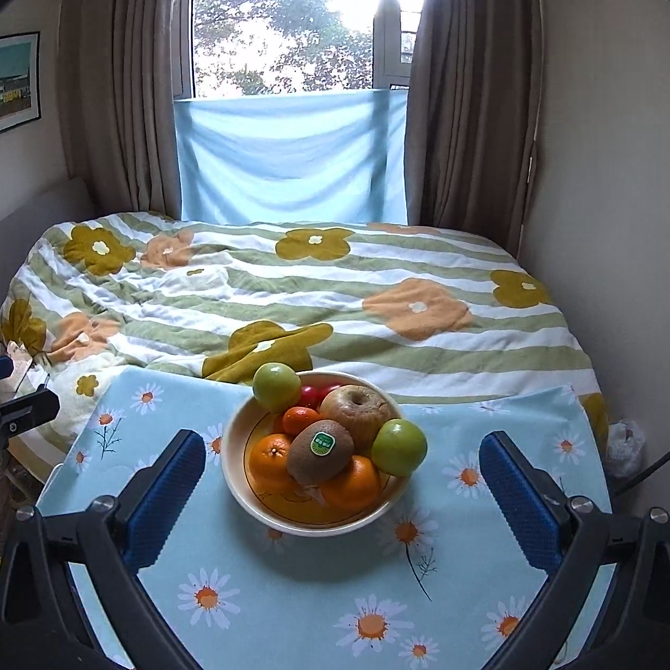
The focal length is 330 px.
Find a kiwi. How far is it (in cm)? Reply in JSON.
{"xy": [319, 452], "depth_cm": 26.7}
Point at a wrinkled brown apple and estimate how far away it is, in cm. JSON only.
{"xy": [355, 407], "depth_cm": 31.5}
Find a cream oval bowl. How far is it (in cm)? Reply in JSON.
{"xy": [252, 414], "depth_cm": 36.4}
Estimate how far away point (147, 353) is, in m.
0.745
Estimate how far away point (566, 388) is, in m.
0.396
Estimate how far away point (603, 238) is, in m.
0.730
